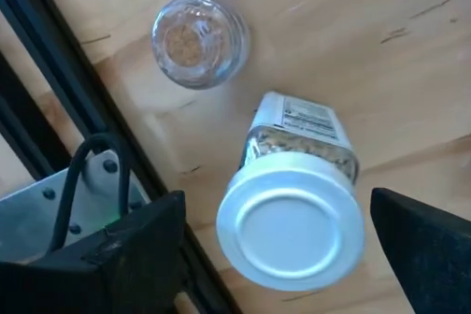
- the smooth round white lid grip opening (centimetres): 4.1
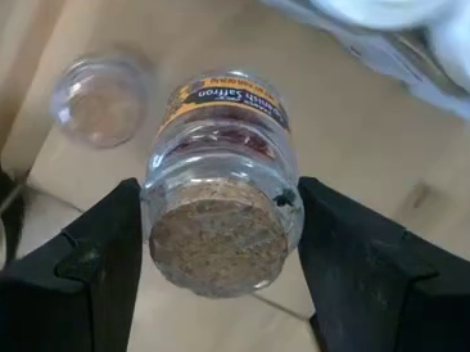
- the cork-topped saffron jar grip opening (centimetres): 3.4
